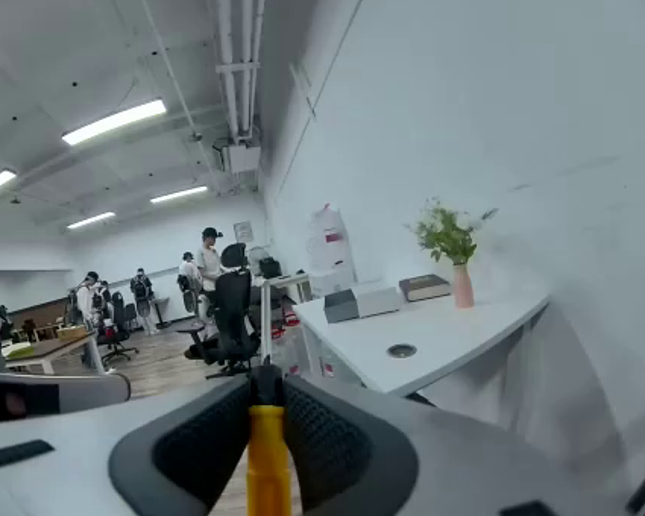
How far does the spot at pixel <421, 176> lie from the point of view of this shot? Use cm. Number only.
97.9
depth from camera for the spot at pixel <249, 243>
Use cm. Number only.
534.2
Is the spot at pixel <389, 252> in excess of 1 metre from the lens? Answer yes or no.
Yes.
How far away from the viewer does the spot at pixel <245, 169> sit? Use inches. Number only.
159.5
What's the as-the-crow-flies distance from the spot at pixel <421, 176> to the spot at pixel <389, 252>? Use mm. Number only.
489
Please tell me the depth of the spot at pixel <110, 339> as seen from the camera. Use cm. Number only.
258.4
